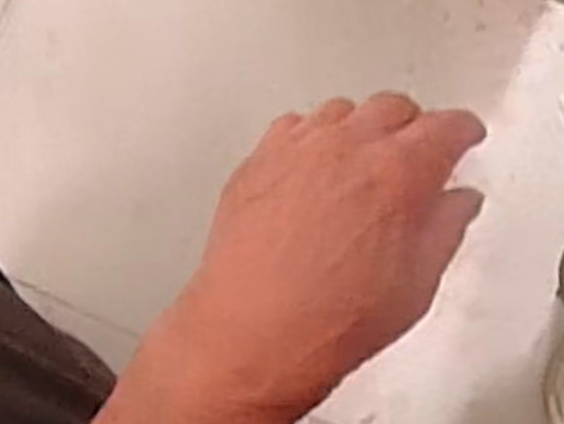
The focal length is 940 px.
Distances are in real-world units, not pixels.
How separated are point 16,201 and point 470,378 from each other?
0.396 meters

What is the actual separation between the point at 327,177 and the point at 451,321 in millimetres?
489

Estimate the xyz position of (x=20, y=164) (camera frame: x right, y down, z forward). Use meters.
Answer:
(-0.223, -0.040, 0.781)

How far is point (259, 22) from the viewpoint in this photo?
0.789 metres

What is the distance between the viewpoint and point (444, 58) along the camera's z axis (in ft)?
2.558

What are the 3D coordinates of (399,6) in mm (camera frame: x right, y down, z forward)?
(93, -167, 779)

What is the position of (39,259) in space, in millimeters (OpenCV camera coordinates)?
(-203, 40, 769)

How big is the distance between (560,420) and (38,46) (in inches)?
20.18

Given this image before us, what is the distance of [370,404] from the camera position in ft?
2.564

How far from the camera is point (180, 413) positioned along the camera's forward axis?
0.977 ft

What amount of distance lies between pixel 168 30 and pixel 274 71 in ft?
0.314

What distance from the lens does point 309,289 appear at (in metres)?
0.301

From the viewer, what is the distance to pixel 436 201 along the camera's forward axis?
334 mm

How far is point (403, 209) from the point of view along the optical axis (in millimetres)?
317

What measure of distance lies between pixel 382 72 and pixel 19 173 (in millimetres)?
314

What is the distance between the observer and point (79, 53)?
78.5 centimetres

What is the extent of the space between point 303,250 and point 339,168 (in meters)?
0.031

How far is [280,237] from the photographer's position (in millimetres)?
309
